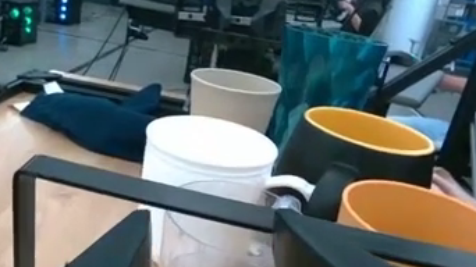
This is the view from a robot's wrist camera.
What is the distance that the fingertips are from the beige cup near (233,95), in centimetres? It measures 27.8 centimetres.
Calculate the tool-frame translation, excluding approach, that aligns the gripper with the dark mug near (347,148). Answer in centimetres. The gripper should go 9.8 centimetres right and 3.7 centimetres down.
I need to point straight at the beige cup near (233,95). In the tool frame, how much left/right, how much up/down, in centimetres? Go 3.9 centimetres right and 2.7 centimetres down.
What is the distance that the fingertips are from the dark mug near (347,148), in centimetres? It measures 20.1 centimetres.
